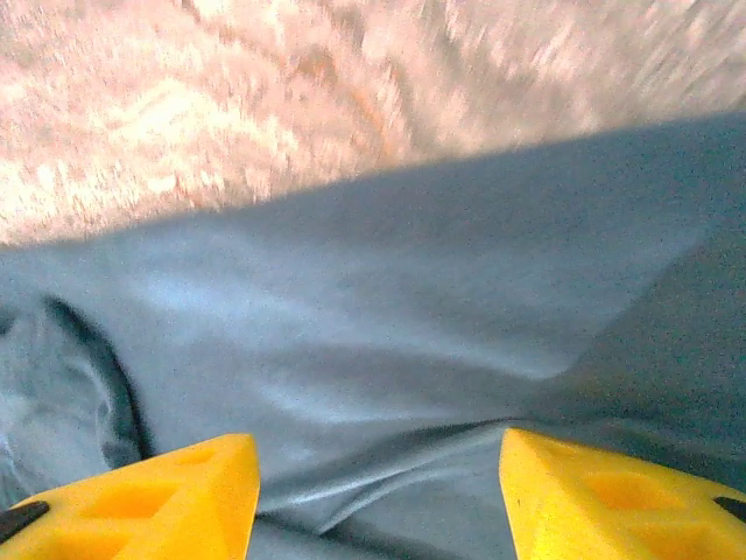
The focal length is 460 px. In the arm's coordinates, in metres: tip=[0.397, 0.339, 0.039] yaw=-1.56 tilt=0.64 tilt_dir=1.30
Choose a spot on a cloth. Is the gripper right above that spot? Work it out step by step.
Cloth: at (374, 323)
Where the gripper would land: (417, 417)
Offset right in the picture: about -0.012 m
Offset up in the picture: about 0.021 m
Picture right, in the arm's axes = (cos(yaw), sin(yaw)) = (cos(-1.56), sin(-1.56)) = (0.011, -1.000)
Picture up, in the arm's axes = (-sin(yaw), cos(yaw)) = (1.000, 0.011)
Move = offset right * picture right + offset up * picture up = -0.012 * (0.011, -1.000) + 0.021 * (1.000, 0.011) = (0.021, 0.012) m
Target = tip + move = (0.397, 0.339) + (0.021, 0.012) = (0.418, 0.351) m
Distance to move = sqrt(0.021^2 + 0.012^2) = 0.024 m
Lined up (within 0.02 m)? 0.024 >= 0.02, so no
